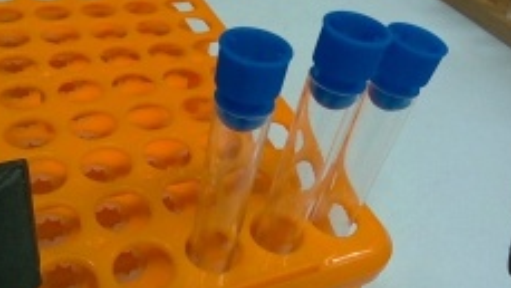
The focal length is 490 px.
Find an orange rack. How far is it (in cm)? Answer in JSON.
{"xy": [94, 30], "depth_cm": 23.8}
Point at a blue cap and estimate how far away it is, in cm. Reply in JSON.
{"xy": [255, 54], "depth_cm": 10.6}
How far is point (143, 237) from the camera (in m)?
0.15
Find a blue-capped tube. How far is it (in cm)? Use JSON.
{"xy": [353, 34], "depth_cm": 11.5}
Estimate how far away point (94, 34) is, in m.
0.24
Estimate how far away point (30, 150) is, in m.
0.17
